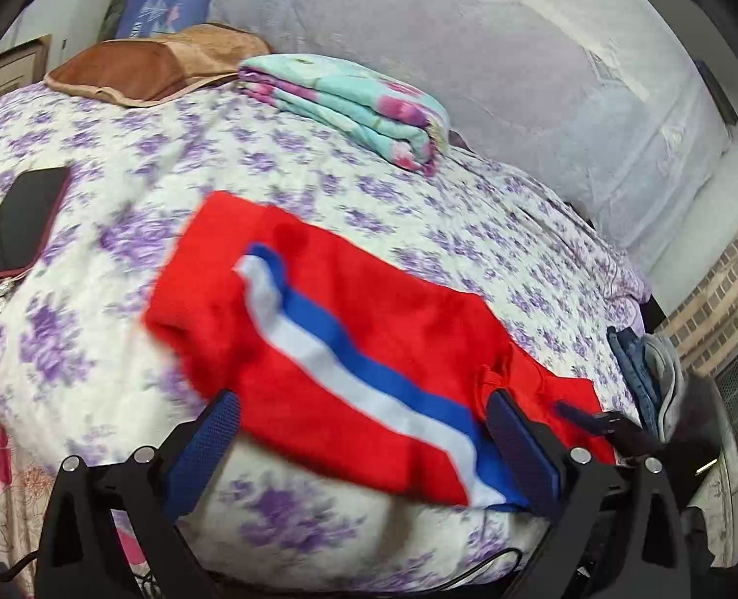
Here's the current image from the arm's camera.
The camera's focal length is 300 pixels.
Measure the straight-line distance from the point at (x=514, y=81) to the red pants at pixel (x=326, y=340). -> Roughly 95.5 centimeters.
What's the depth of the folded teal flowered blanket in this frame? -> Roughly 47.0 centimeters.
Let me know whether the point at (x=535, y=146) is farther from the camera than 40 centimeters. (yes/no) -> Yes.
